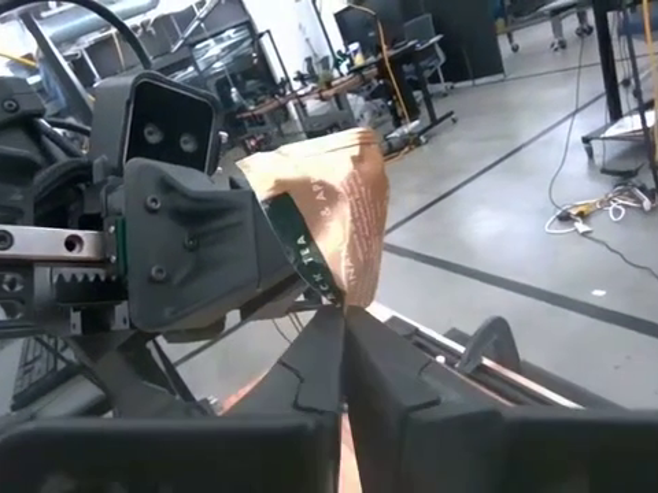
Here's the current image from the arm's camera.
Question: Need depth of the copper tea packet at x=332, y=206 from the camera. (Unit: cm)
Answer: 11.5 cm

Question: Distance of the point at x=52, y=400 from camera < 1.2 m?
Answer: yep

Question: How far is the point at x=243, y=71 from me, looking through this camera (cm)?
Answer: 551.0 cm

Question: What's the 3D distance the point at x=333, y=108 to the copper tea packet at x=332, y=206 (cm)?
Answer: 556.1 cm

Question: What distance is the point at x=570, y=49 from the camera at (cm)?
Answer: 507.2 cm

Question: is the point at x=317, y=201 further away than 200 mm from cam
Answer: nope

